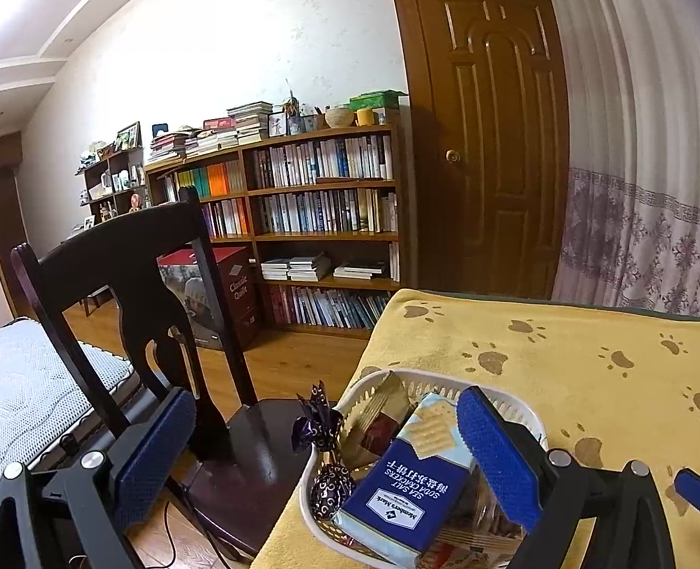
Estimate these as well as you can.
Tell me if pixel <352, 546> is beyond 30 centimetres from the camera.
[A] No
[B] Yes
A
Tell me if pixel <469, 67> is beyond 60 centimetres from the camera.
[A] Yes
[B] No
A
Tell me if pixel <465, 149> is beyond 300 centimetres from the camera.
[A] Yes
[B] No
B
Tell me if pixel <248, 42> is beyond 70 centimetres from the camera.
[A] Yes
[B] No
A
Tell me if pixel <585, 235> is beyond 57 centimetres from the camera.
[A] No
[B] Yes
B
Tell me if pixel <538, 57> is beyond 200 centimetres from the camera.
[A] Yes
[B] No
B
